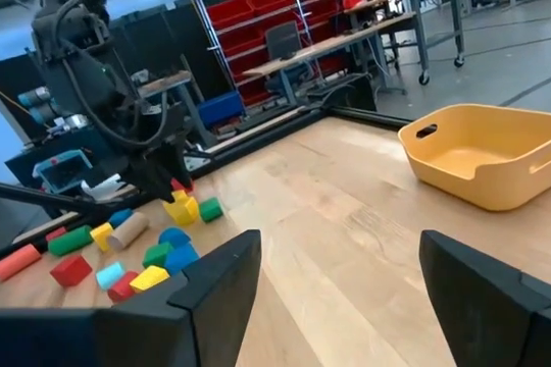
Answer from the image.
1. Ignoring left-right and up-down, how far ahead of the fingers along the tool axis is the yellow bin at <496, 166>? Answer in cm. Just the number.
17.0
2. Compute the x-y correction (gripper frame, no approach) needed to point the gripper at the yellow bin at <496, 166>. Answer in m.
right by 0.147 / down by 0.028
